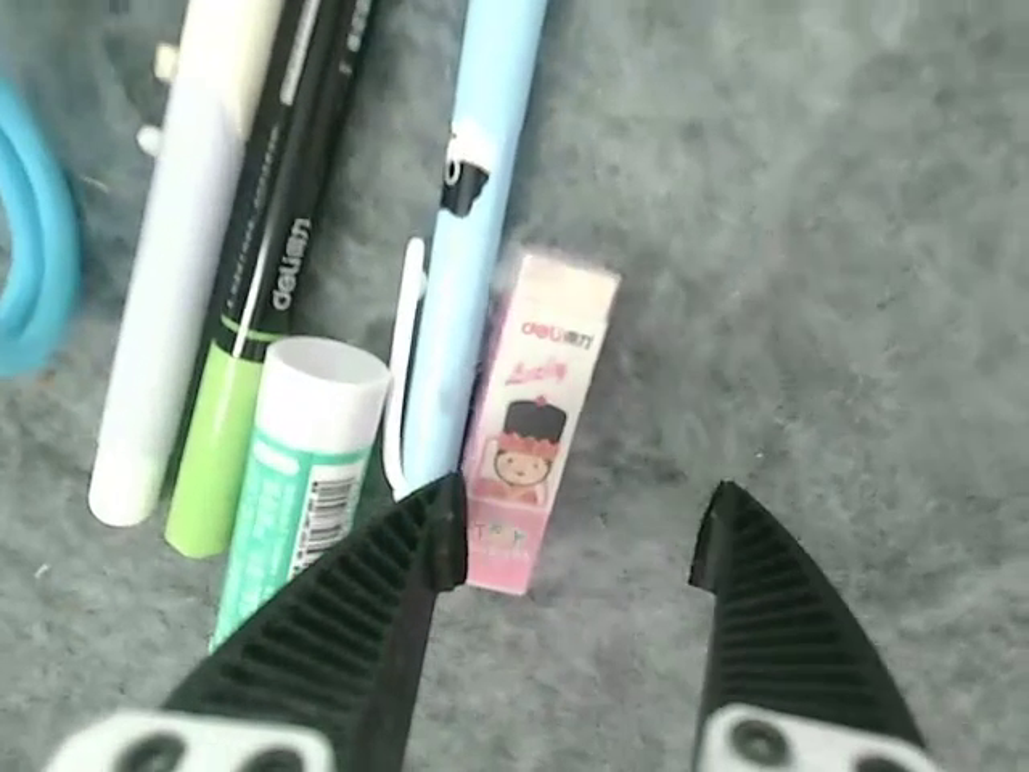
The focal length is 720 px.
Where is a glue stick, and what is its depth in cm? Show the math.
Location: (298, 467)
Edge pixels: (242, 488), (355, 512)
Size in the image = √((355 - 242)² + (512 - 488)²) = 116 px
Real size ≈ 1.8 cm
Distance from the camera = focal length · real size / size in the image = 720 · 1.8 / 116 = 11.2 cm
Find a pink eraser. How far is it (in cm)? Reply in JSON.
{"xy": [539, 410], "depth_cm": 11.5}
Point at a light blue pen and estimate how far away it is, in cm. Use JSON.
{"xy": [475, 211], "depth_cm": 11.3}
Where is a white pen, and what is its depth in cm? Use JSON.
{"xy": [185, 259], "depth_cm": 11.7}
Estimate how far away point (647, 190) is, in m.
0.12
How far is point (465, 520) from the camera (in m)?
0.12
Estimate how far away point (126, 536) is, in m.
0.14
